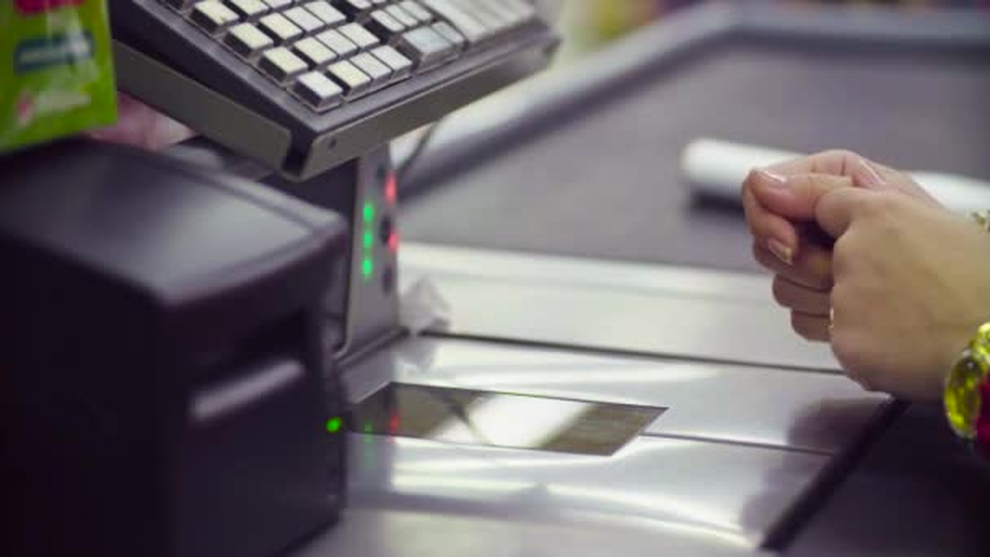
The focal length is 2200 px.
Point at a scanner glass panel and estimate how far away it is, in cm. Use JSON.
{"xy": [500, 419], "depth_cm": 108.6}
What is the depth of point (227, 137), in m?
1.040
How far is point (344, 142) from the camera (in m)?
1.047
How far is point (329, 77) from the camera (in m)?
1.057
